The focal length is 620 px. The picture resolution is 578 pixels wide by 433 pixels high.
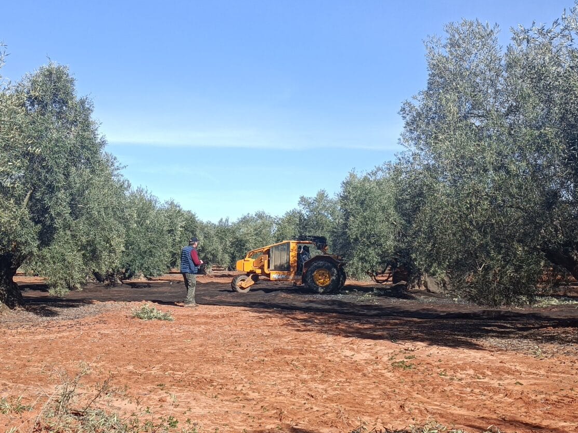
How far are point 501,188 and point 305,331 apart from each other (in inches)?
264

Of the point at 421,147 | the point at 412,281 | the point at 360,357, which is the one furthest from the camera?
the point at 412,281

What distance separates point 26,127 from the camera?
685 inches

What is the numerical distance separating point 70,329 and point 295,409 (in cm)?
1044

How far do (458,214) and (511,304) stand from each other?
3.19 meters

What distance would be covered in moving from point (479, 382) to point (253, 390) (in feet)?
13.5

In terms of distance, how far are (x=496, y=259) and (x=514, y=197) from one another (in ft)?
5.40

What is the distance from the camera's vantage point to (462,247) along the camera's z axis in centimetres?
1578

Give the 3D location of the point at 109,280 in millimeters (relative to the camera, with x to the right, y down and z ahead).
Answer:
(-11710, 4207, 39639)

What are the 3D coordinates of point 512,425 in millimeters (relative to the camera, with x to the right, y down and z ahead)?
(2987, 2809, 8339)

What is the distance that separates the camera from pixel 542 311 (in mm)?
23382

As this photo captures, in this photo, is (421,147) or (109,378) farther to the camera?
(421,147)

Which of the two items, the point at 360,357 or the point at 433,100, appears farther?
the point at 433,100

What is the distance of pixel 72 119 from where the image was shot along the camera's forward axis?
2038 centimetres

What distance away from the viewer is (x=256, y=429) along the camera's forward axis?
323 inches

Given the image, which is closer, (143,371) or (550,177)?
(143,371)

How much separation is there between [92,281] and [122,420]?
33992mm

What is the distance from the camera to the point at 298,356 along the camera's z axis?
13.8 m

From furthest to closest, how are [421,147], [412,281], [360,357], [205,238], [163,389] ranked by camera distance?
1. [205,238]
2. [412,281]
3. [421,147]
4. [360,357]
5. [163,389]

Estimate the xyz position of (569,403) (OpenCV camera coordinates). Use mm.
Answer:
(4292, 2868, 9592)

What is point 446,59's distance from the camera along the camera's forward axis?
2613cm

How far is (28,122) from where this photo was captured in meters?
17.7

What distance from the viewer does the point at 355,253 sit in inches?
1328
